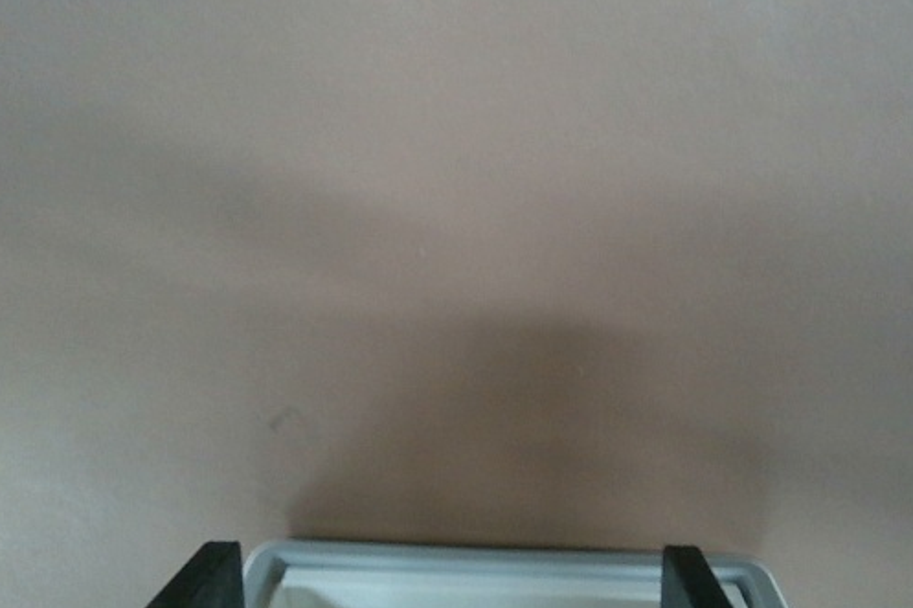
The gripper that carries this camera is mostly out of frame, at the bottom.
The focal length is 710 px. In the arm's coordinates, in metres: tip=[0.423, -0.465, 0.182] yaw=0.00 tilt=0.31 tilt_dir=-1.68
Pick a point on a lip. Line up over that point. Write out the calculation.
Lip: at (509, 572)
Going straight down, the gripper lands at: (486, 296)
Gap right in the image ≈ 0.010 m
Gap up in the image ≈ -0.155 m
Image right, in the arm's axes = (cos(yaw), sin(yaw)) = (cos(0.00), sin(0.00)) = (1.000, 0.000)
Image up, in the arm's axes = (-sin(yaw), cos(yaw)) = (0.000, 1.000)
Move = gap right · image right + gap up · image up = 0.010 · (1.000, 0.000) + (-0.155) · (0.000, 1.000) = (0.010, -0.155) m
Target = tip + move = (0.423, -0.465) + (0.010, -0.155) = (0.433, -0.620) m
Distance to move = √(0.010² + (-0.155)²) = 0.155 m
Lined up before moving (within 0.02 m)? 0.155 ≥ 0.02, so no
